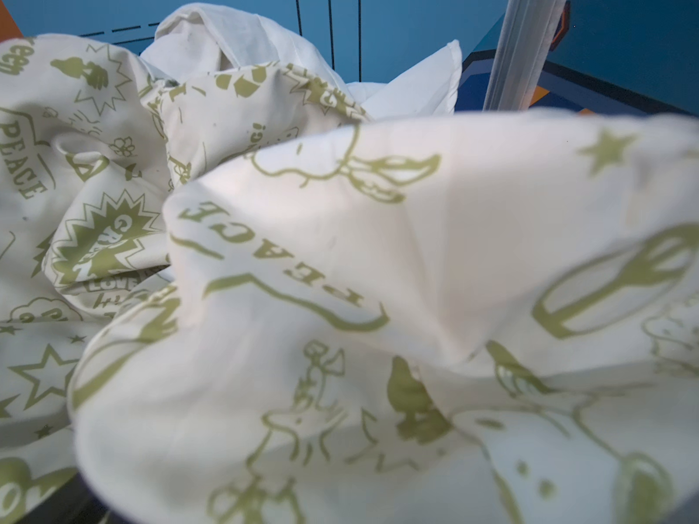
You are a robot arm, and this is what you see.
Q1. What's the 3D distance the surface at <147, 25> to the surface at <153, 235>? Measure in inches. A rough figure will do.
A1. 13 inches

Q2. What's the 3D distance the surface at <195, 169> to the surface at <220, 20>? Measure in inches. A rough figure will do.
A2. 5 inches

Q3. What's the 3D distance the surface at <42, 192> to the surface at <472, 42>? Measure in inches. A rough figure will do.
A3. 18 inches

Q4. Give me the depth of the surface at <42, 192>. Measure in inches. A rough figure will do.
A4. 6 inches

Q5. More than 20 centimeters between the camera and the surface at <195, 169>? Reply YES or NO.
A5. NO

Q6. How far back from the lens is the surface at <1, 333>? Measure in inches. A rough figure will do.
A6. 4 inches

